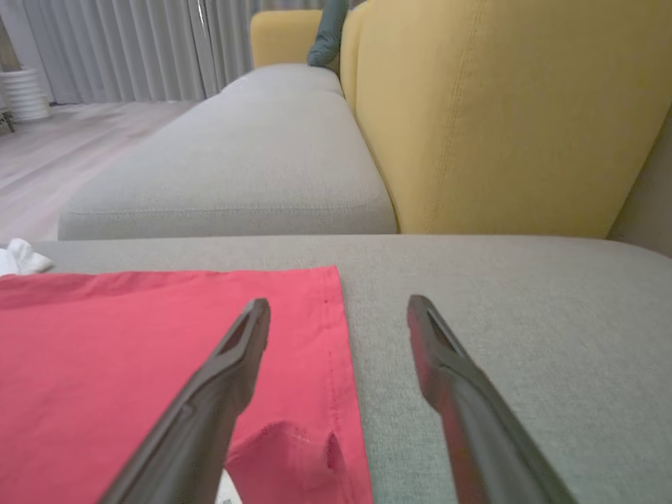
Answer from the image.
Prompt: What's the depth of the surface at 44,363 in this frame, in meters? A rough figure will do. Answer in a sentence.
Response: From the lens, the surface at 44,363 is about 0.21 m away.

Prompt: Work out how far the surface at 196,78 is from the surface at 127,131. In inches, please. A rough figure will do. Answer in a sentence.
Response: The direct distance between the surface at 196,78 and the surface at 127,131 works out to 51 in.

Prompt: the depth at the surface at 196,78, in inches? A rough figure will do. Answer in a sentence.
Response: Along the camera's viewing axis, the surface at 196,78 is 134 in out.

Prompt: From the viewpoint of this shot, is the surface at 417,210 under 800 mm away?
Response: Yes.

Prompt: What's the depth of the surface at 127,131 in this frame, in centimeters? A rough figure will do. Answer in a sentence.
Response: In camera coordinates, the surface at 127,131 has a depth of 241 cm.

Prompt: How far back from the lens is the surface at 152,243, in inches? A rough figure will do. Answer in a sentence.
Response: In this image, the depth of the surface at 152,243 is roughly 15 in.

